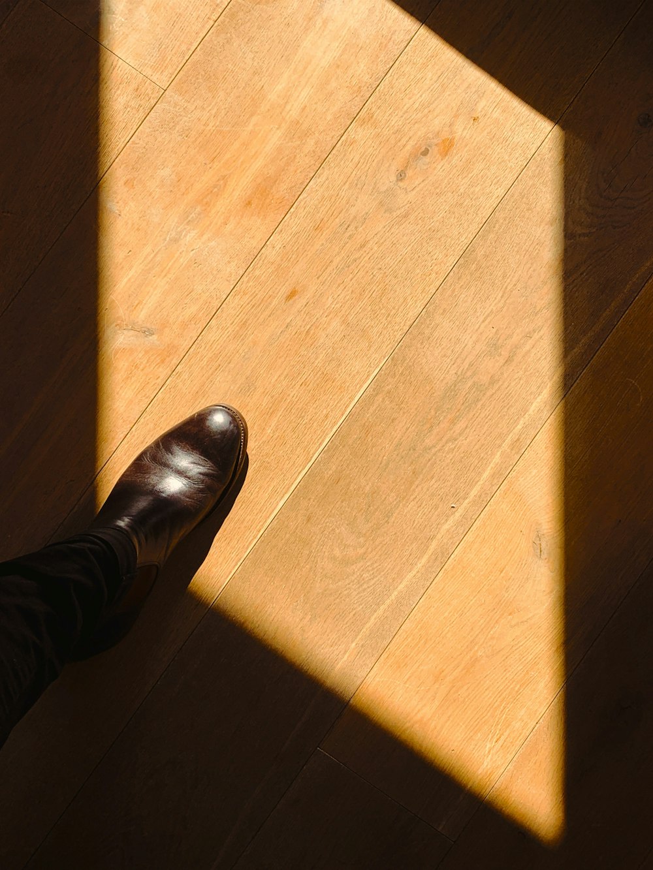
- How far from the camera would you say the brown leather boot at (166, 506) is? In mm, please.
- Around 958 millimetres
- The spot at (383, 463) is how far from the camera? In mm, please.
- Around 982 millimetres
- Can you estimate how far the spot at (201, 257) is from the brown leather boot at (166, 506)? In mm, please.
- Around 251 millimetres
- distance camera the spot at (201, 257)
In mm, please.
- Around 985 millimetres
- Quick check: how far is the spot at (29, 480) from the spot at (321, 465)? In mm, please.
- Around 290 millimetres
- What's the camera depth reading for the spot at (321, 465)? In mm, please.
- Around 981 millimetres
